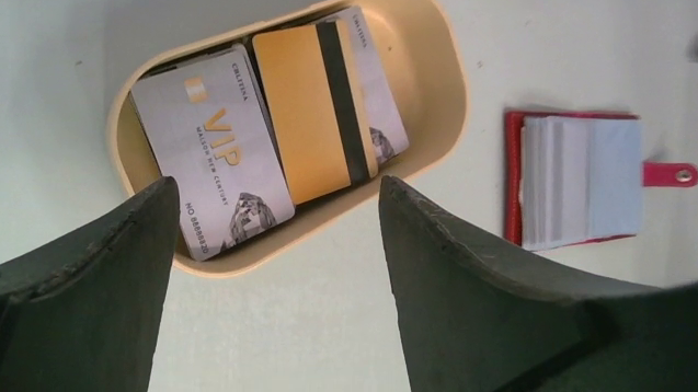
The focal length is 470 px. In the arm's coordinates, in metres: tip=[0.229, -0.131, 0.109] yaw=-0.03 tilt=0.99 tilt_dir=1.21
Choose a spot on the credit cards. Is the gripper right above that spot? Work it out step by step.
Credit cards: pixel (314, 113)
Spot straight below the gripper: (208, 175)
Gap right in the image ≈ 0.055 m
Gap up in the image ≈ 0.030 m
Image right, in the arm's axes = (cos(yaw), sin(yaw)) = (cos(-0.03), sin(-0.03)) = (1.000, -0.030)
Image up, in the arm's axes = (-sin(yaw), cos(yaw)) = (0.030, 1.000)
Move = gap right · image right + gap up · image up = 0.055 · (1.000, -0.030) + 0.030 · (0.030, 1.000) = (0.056, 0.028) m
Target = tip + move = (0.229, -0.131) + (0.056, 0.028) = (0.285, -0.103) m
Length of the move = √(0.056² + 0.028²) = 0.063 m
Lined up (within 0.02 m)? 0.063 ≥ 0.02, so no
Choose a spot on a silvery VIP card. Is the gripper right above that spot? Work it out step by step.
Silvery VIP card: pixel (216, 154)
Spot straight below the gripper: (208, 175)
Gap right in the image ≈ 0.004 m
Gap up in the image ≈ 0.010 m
Image right, in the arm's axes = (cos(yaw), sin(yaw)) = (cos(-0.03), sin(-0.03)) = (1.000, -0.030)
Image up, in the arm's axes = (-sin(yaw), cos(yaw)) = (0.030, 1.000)
Move = gap right · image right + gap up · image up = 0.004 · (1.000, -0.030) + 0.010 · (0.030, 1.000) = (0.004, 0.010) m
Target = tip + move = (0.229, -0.131) + (0.004, 0.010) = (0.233, -0.121) m
Length of the move = √(0.004² + 0.010²) = 0.011 m
Lined up (within 0.02 m)? 0.011 < 0.02, so yes
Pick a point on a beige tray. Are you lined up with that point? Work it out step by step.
Beige tray: pixel (443, 76)
Spot straight below the gripper: (208, 175)
Gap right in the image ≈ 0.138 m
Gap up in the image ≈ 0.054 m
Image right, in the arm's axes = (cos(yaw), sin(yaw)) = (cos(-0.03), sin(-0.03)) = (1.000, -0.030)
Image up, in the arm's axes = (-sin(yaw), cos(yaw)) = (0.030, 1.000)
Move = gap right · image right + gap up · image up = 0.138 · (1.000, -0.030) + 0.054 · (0.030, 1.000) = (0.140, 0.050) m
Target = tip + move = (0.229, -0.131) + (0.140, 0.050) = (0.369, -0.081) m
Length of the move = √(0.140² + 0.050²) = 0.149 m
Lined up (within 0.02 m)? 0.149 ≥ 0.02, so no
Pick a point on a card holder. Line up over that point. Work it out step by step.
Card holder: pixel (578, 180)
Spot straight below the gripper: (208, 175)
Gap right in the image ≈ 0.289 m
Gap up in the image ≈ -0.012 m
Image right, in the arm's axes = (cos(yaw), sin(yaw)) = (cos(-0.03), sin(-0.03)) = (1.000, -0.030)
Image up, in the arm's axes = (-sin(yaw), cos(yaw)) = (0.030, 1.000)
Move = gap right · image right + gap up · image up = 0.289 · (1.000, -0.030) + (-0.012) · (0.030, 1.000) = (0.289, -0.021) m
Target = tip + move = (0.229, -0.131) + (0.289, -0.021) = (0.518, -0.152) m
Length of the move = √(0.289² + (-0.021)²) = 0.290 m
Lined up before moving (within 0.02 m)? 0.290 ≥ 0.02, so no
